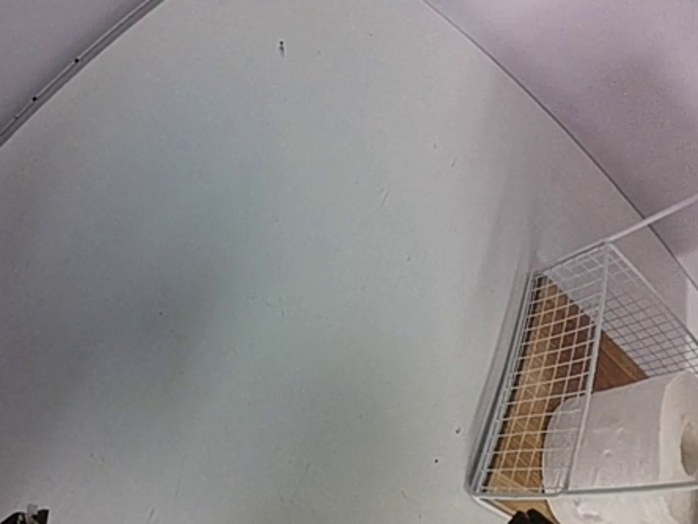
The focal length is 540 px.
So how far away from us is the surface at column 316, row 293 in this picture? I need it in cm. Roughly 32.9 cm from the viewpoint.
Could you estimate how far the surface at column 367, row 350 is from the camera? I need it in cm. The surface at column 367, row 350 sits about 33.4 cm away.
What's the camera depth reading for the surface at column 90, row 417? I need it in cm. It's about 23.8 cm away.
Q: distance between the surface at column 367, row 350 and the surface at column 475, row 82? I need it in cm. Roughly 30.2 cm in a straight line.
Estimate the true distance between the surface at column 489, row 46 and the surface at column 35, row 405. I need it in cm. Around 53.6 cm, point to point.
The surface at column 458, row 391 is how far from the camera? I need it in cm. It's about 36.1 cm away.
